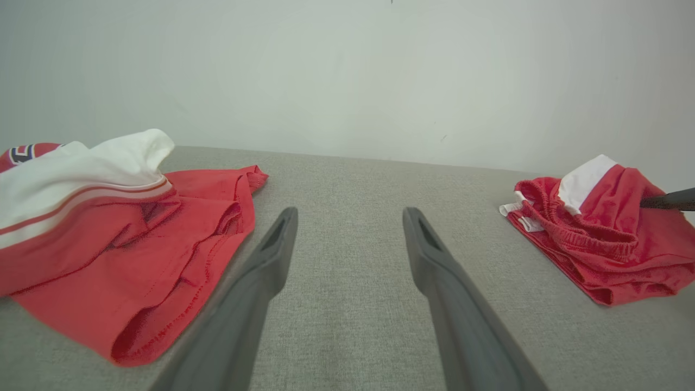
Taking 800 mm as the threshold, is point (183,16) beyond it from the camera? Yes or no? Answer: No
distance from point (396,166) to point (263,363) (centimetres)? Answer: Somewhere around 31.9 cm.
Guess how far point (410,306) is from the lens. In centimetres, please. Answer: Close to 20.6 cm.
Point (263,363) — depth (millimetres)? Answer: I'd say 164 mm.
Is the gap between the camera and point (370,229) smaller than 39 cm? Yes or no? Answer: Yes
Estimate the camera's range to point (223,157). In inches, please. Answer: The camera is 14.9 in from point (223,157).
